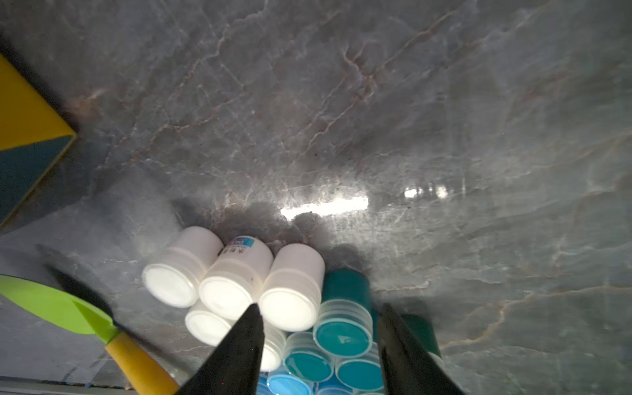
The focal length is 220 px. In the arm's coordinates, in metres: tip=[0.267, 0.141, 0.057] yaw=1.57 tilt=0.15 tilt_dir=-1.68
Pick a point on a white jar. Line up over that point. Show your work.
White jar: pixel (231, 285)
Going straight down, the gripper lands at: (329, 245)
Gap right in the image ≈ -0.050 m
Gap up in the image ≈ -0.006 m
Image right, in the arm's axes = (cos(yaw), sin(yaw)) = (cos(1.57), sin(1.57)) = (0.001, 1.000)
Image up, in the arm's axes = (-sin(yaw), cos(yaw)) = (-1.000, 0.001)
Move = gap right × image right + gap up × image up = -0.050 × (0.001, 1.000) + (-0.006) × (-1.000, 0.001) = (0.006, -0.050) m
Target = tip + move = (0.267, 0.141) + (0.006, -0.050) = (0.273, 0.091) m
Distance to move = √(0.006² + (-0.050)²) = 0.050 m
Already lined up (within 0.02 m)? 0.050 ≥ 0.02, so no
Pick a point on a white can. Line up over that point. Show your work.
White can: pixel (174, 272)
Going straight down, the gripper lands at: (329, 245)
Gap right in the image ≈ -0.082 m
Gap up in the image ≈ -0.002 m
Image right, in the arm's axes = (cos(yaw), sin(yaw)) = (cos(1.57), sin(1.57)) = (0.001, 1.000)
Image up, in the arm's axes = (-sin(yaw), cos(yaw)) = (-1.000, 0.001)
Move = gap right × image right + gap up × image up = -0.082 × (0.001, 1.000) + (-0.002) × (-1.000, 0.001) = (0.002, -0.082) m
Target = tip + move = (0.267, 0.141) + (0.002, -0.082) = (0.269, 0.059) m
Distance to move = √(0.002² + (-0.082)²) = 0.082 m
Already lined up (within 0.02 m)? 0.082 ≥ 0.02, so no
